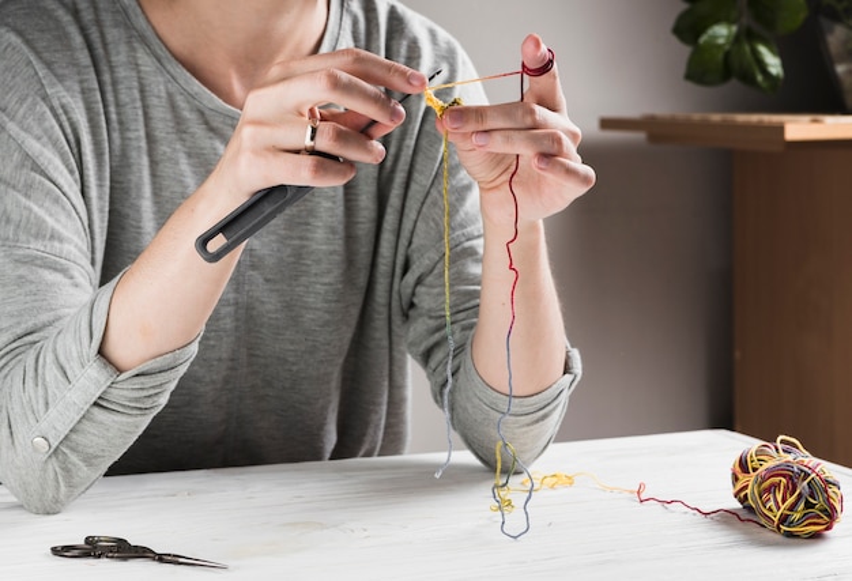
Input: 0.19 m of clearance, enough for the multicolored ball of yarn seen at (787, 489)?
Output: Yep.
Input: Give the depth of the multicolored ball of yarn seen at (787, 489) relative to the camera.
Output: Approximately 1.3 m.
